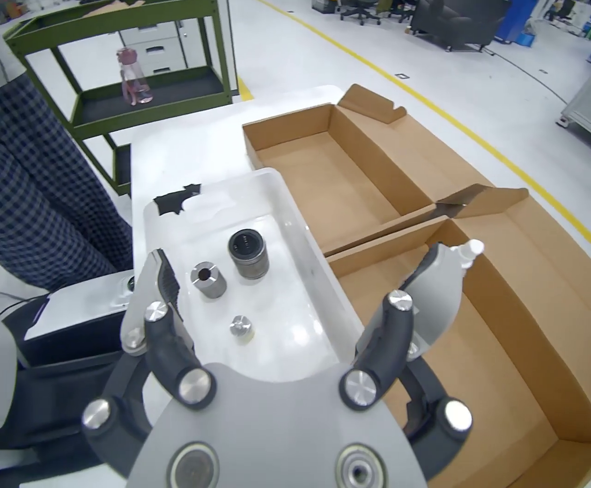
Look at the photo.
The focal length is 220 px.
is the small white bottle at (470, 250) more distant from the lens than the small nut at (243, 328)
no
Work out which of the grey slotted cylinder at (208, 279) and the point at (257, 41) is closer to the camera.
the grey slotted cylinder at (208, 279)
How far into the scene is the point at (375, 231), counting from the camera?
30.6 cm
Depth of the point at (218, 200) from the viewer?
34.1 cm
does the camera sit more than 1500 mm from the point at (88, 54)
yes
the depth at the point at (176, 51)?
147.6 cm
